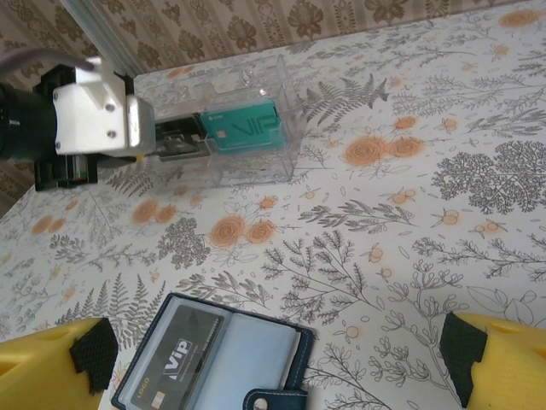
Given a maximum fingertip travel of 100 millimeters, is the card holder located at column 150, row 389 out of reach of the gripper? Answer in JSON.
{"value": true}
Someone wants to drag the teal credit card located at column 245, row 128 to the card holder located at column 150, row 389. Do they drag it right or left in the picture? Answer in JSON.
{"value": "left"}
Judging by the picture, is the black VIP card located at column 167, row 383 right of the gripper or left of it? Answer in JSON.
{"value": "left"}
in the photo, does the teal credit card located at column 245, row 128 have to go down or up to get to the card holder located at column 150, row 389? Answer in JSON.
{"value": "down"}
